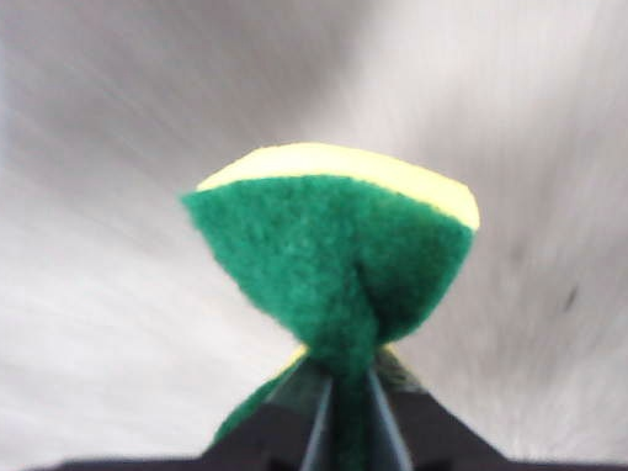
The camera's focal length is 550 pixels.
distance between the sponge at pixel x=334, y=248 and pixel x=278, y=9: 155 millimeters.
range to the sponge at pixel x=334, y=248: 106 millimeters.
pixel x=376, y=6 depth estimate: 227 millimeters.
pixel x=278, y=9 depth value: 229 millimeters.
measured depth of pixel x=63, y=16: 239 millimeters.
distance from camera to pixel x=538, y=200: 213 millimeters.
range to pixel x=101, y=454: 237 millimeters.
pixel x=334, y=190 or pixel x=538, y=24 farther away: Pixel x=538, y=24.
